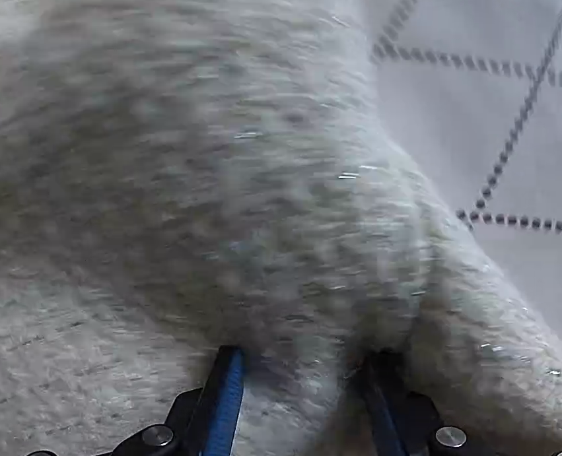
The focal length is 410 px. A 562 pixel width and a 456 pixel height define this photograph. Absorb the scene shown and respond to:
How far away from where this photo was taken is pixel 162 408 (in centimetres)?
8.7

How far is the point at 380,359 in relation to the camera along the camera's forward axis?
8.6 centimetres

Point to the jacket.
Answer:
[146,123]

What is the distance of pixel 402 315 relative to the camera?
0.083 meters

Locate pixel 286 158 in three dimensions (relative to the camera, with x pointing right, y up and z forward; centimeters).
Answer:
(0.1, 1.4, 8.3)

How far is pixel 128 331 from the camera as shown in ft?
0.300

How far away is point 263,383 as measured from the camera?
0.294 feet

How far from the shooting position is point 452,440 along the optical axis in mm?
60

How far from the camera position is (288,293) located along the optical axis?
86 millimetres

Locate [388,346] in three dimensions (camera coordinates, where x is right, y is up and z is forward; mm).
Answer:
(24, -27, 87)

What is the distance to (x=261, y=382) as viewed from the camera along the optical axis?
0.294ft
